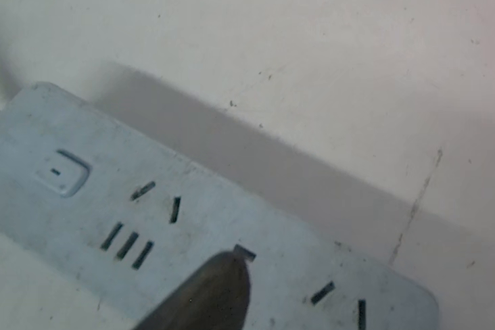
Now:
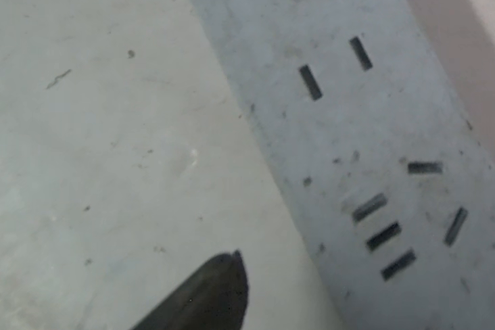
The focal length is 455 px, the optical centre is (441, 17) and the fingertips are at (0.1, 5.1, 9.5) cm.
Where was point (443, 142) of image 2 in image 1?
[326, 267]
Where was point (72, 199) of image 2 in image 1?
out of view
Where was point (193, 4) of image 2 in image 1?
[117, 310]
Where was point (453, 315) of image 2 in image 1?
out of view
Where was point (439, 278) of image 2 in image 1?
out of view
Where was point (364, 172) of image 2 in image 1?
[282, 328]
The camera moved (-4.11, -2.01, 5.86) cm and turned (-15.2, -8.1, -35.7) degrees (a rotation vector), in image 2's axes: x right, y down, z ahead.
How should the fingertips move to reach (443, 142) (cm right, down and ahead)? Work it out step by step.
In image 1: (326, 267)
Lens distortion: small, but non-square pixels can throw off triangulation
Estimated depth ≈ 10.1 cm
Right of the camera ≈ 0.0 cm
Down from the camera ≈ 2.6 cm
Offset = (right, down, depth) − fingertips = (0.0, 2.6, 10.1) − (0.1, 5.1, 9.5) = (-0.1, -2.5, 0.6) cm
Between the fingers? no
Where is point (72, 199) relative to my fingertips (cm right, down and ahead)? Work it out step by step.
In image 1: out of view, so can't triangulate
Estimated depth ≈ 11.4 cm
Right of the camera ≈ -9.3 cm
Down from the camera ≈ 4.3 cm
Offset = (right, down, depth) − fingertips = (-9.3, 4.3, 11.4) − (0.1, 5.1, 9.5) = (-9.4, -0.8, 1.9) cm
Between the fingers? no
